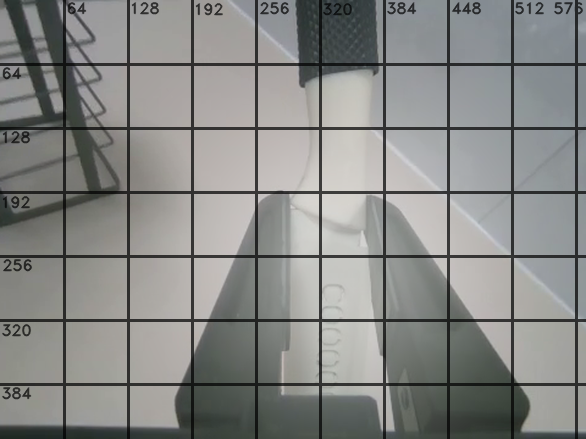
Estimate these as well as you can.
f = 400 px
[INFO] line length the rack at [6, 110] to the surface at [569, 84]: 62.5 cm.
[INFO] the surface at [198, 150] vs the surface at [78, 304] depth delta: 16.9 cm.
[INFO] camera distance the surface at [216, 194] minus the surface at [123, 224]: 6.5 cm.
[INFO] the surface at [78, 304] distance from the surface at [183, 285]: 9.3 cm.
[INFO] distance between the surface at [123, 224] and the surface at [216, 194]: 11.3 cm.
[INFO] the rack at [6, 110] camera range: 46.0 cm.
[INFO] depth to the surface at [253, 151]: 53.2 cm.
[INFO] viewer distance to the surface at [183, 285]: 39.9 cm.
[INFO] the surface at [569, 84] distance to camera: 41.5 cm.
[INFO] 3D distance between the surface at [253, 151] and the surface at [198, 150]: 7.1 cm.
